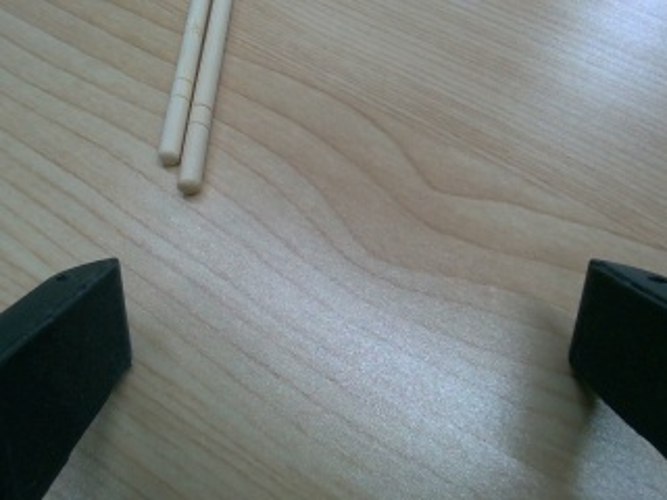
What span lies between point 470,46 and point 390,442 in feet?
0.373

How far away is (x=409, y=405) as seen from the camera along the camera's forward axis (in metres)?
0.095

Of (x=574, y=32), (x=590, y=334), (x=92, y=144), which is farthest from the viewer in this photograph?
(x=574, y=32)

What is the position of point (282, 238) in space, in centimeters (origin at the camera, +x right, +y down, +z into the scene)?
(-1.2, -0.3, 10.9)

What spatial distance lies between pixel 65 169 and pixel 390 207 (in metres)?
0.085

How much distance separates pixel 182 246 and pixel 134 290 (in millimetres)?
15

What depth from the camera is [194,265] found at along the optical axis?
10.5 cm

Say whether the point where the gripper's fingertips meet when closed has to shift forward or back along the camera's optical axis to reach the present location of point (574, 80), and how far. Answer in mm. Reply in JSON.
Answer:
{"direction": "forward", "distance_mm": 22}

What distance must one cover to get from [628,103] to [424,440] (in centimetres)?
11.0

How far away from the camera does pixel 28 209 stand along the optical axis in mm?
109

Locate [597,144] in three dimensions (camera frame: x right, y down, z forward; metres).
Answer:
(0.071, -0.028, 0.125)

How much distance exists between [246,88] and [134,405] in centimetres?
8.8

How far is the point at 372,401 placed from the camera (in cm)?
9.4

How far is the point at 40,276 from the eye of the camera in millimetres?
102

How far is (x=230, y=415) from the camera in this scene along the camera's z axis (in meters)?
0.092

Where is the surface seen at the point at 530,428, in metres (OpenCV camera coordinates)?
(0.040, 0.036, 0.094)

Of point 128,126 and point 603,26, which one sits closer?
point 128,126

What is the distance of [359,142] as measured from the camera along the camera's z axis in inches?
4.80

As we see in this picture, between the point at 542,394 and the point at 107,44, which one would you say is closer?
the point at 542,394

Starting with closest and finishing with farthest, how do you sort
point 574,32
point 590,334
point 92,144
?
point 590,334, point 92,144, point 574,32

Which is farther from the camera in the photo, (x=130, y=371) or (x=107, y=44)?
(x=107, y=44)

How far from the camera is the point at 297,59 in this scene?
0.437ft

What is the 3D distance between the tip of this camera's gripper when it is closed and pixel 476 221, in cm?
3.5

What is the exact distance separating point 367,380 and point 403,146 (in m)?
0.062

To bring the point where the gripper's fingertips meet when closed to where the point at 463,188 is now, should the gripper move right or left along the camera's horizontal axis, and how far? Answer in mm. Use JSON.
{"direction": "right", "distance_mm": 31}

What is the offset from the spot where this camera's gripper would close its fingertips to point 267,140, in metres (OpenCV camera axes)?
(-0.020, -0.036, 0.008)

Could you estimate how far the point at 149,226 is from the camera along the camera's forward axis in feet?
0.357
